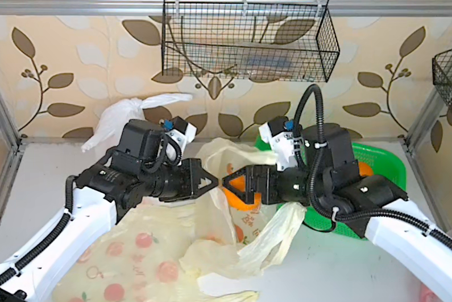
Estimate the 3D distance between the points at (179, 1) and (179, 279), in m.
0.621
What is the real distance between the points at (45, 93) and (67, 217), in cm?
70.8
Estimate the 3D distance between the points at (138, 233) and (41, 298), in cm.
54.4
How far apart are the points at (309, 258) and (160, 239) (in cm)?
35.6
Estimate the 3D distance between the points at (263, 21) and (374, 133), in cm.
53.2
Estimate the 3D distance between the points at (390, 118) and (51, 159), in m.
0.989
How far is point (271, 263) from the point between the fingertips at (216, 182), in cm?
18.0
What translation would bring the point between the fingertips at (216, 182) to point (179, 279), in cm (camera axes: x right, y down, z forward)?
-7.2, 22.1, 16.5
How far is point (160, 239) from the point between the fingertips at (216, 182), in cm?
28.6
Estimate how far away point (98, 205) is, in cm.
55.6
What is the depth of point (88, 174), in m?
0.600
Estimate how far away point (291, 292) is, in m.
0.917
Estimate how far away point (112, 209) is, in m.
0.574
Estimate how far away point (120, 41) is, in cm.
101.9
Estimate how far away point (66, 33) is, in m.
1.006
